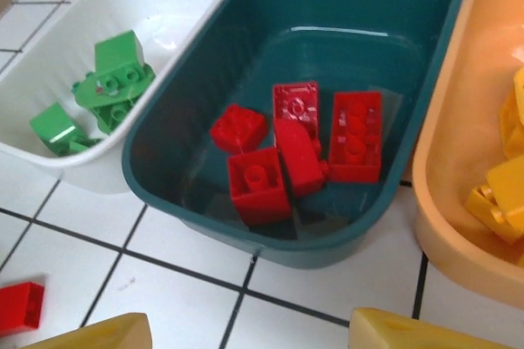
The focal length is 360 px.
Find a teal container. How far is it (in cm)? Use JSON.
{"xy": [347, 34], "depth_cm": 31.3}
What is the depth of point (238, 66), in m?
0.309
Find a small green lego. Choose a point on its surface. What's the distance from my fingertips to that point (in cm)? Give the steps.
Where the fingertips would meet: pixel (247, 331), depth ≈ 9.3 cm
Small green lego: pixel (55, 128), depth ≈ 31.4 cm
Ahead = object depth − fingertip depth = 31.4 − 9.3 = 22.1 cm
Right of the fingertips ≈ -16.5 cm
Down from the fingertips ≈ -9.7 cm
Total distance = √(ahead² + right² + down²) = √(22.1² + (-16.5)² + (-9.7)²) = 29.2 cm
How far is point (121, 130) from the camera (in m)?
0.234
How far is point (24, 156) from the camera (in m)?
0.248
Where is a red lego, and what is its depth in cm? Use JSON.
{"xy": [11, 308], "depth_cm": 24.8}
